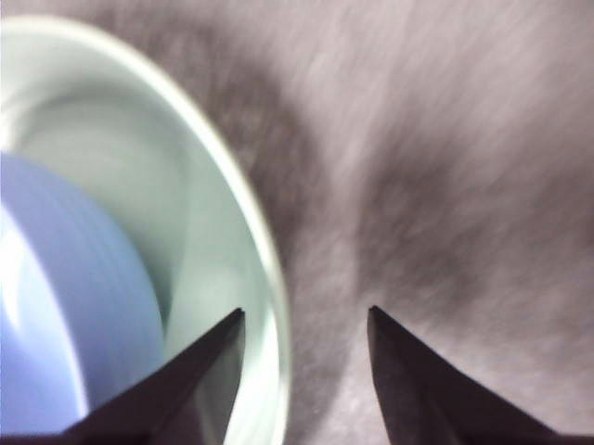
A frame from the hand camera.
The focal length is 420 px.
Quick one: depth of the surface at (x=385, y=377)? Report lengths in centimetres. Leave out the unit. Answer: 10.2
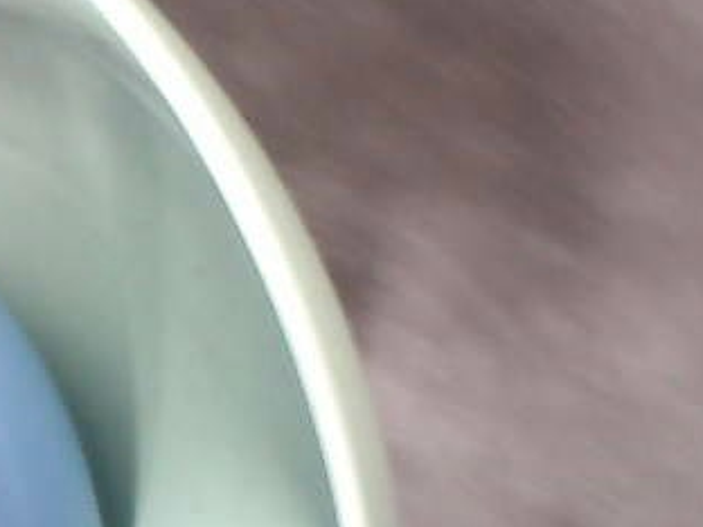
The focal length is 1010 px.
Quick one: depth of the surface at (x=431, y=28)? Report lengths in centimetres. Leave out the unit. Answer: 17.9
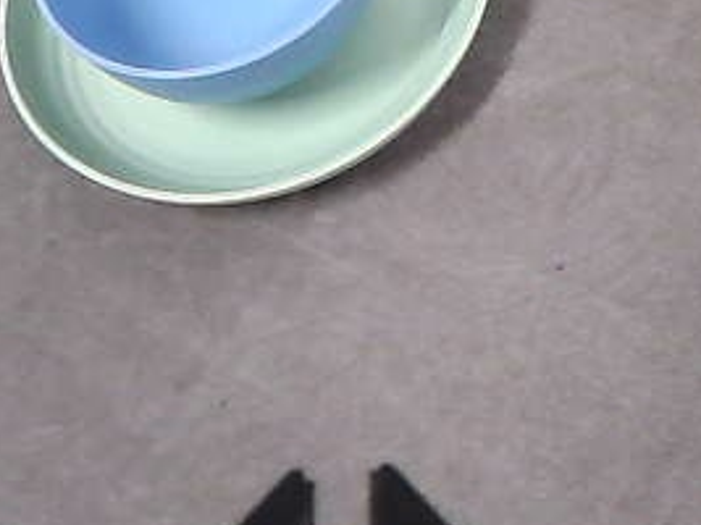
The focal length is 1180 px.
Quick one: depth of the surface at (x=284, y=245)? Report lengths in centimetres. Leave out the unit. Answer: 42.9
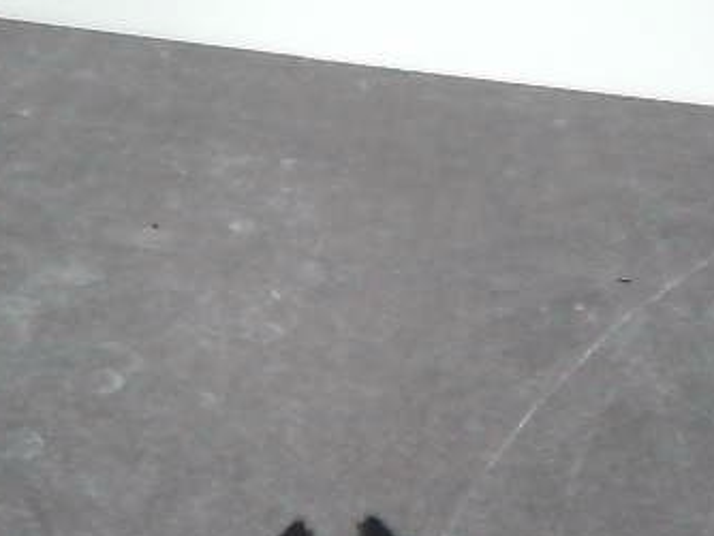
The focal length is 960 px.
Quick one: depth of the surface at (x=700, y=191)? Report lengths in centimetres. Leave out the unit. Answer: 57.7
